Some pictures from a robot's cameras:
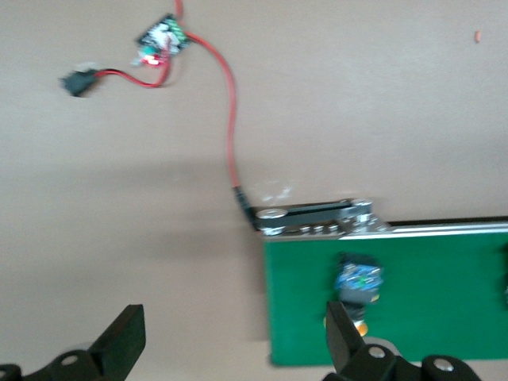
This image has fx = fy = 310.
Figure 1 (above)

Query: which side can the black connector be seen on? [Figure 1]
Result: left
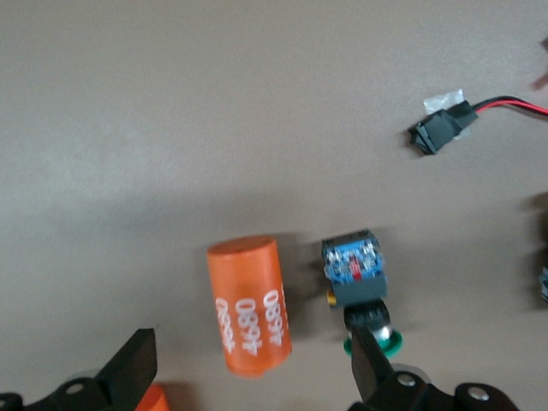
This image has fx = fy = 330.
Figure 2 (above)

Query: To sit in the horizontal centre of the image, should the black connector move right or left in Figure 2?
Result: left
